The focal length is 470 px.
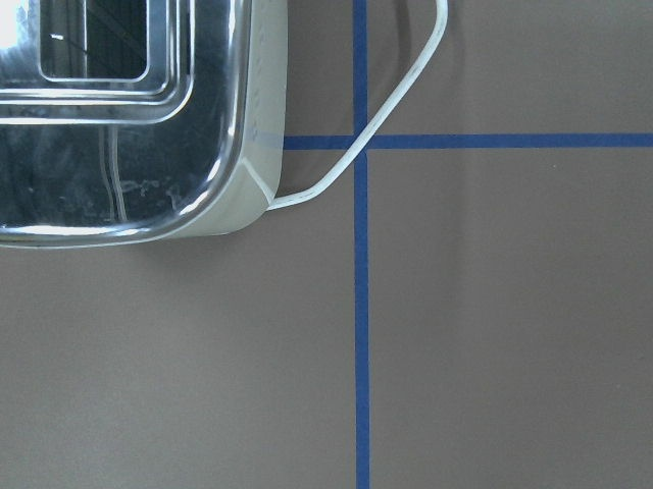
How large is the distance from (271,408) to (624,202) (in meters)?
0.302

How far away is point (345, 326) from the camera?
0.351 meters

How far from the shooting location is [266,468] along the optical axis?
358 mm

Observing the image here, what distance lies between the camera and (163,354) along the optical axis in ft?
1.157

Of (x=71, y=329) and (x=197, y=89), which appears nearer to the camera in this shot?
(x=197, y=89)

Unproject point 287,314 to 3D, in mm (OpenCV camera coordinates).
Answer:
(-29, 50, 351)

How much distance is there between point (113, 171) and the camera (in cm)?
16.7

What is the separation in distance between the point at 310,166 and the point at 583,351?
0.803 feet

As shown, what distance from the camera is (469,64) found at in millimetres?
341

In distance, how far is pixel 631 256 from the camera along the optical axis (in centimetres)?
34.8

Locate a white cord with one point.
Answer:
(398, 92)

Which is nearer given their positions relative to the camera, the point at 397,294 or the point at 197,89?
the point at 197,89

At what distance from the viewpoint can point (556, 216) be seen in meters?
0.347

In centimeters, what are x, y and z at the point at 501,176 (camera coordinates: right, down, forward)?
(12.8, -5.1, 34.5)

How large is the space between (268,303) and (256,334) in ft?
0.083

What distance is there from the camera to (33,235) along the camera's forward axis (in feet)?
0.556

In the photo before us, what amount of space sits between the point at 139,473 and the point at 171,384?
0.074 m
